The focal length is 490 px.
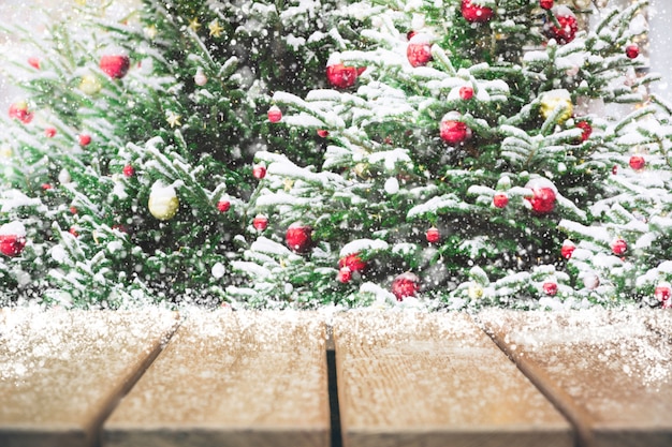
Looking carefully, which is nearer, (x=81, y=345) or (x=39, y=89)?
(x=81, y=345)

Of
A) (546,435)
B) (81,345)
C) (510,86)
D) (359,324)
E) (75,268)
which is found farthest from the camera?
(75,268)

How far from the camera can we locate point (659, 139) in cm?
154

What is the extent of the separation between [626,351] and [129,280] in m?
2.18

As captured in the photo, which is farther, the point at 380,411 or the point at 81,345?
the point at 81,345

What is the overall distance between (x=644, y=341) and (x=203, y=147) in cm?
208

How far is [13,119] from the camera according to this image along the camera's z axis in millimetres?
2682

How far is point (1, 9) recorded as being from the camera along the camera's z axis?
428cm

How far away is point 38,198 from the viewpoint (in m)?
2.49

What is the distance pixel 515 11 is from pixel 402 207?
81 cm

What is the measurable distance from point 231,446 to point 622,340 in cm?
57

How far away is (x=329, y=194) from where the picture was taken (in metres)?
1.79

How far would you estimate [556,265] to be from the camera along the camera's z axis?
201 cm

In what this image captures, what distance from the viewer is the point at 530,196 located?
155 centimetres

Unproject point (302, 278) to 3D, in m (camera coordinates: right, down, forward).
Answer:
(-0.13, 0.22, 1.93)

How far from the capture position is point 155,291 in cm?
242

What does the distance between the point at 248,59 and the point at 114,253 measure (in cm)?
112

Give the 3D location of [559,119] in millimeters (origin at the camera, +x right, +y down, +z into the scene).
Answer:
(742, -345, 1619)

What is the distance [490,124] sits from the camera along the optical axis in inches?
70.1

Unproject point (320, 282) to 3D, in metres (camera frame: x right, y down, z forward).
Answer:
(-0.06, 0.24, 1.97)

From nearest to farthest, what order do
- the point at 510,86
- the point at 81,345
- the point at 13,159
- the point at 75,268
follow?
the point at 81,345 → the point at 510,86 → the point at 75,268 → the point at 13,159

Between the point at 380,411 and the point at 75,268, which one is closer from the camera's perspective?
the point at 380,411

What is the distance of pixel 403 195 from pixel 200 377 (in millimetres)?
1293
